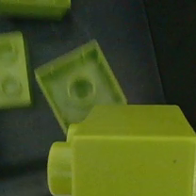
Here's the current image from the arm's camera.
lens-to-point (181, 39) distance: 0.15 m
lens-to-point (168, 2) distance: 0.16 m
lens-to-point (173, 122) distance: 0.06 m
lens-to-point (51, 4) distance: 0.18 m
